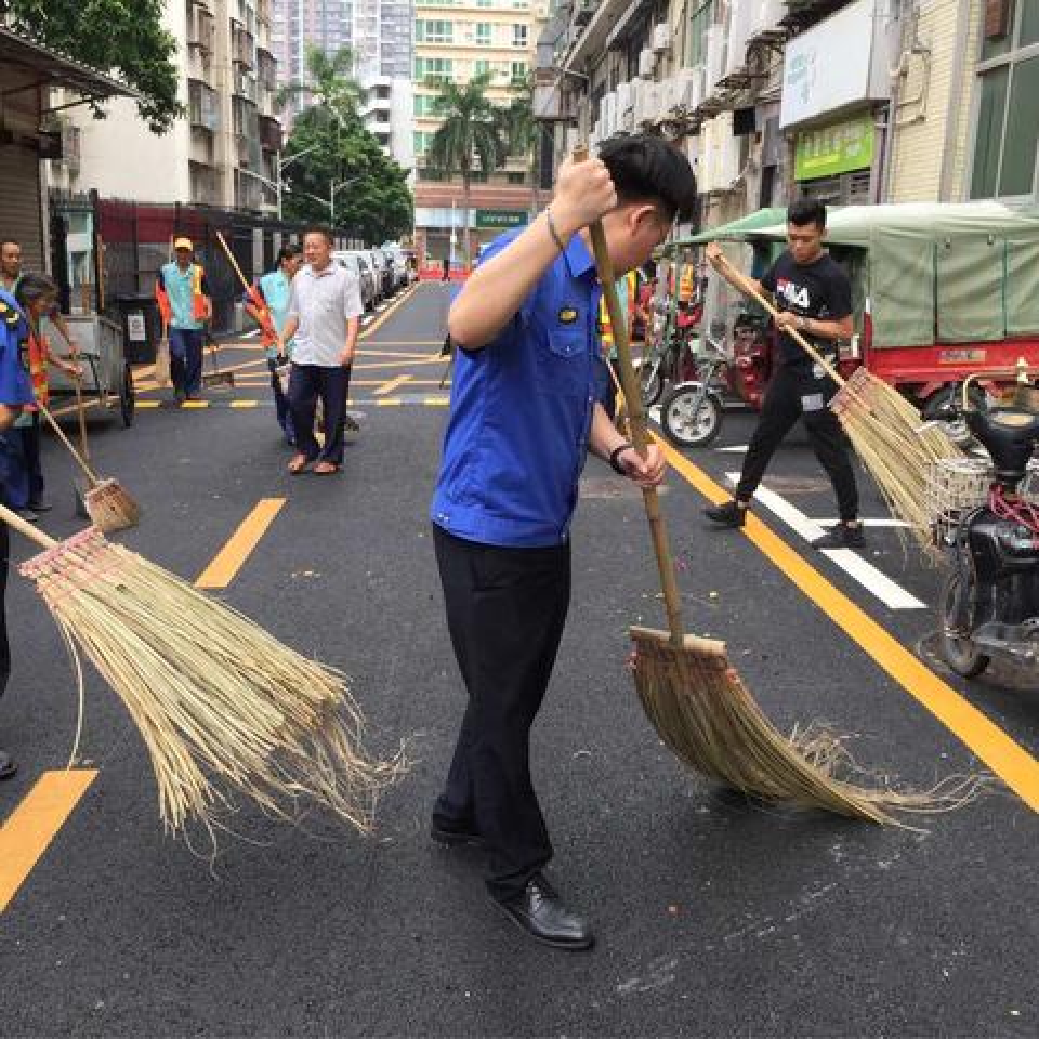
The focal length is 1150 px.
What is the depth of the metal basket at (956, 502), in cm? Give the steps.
Endpoints: (951, 458), (951, 543)
True span ≈ 30.8 cm
Span in pixels = 543 - 458 = 85 px
Distance = focal length × true span / span in pixels = 1150 × 30.8 / 85 = 416.7 cm
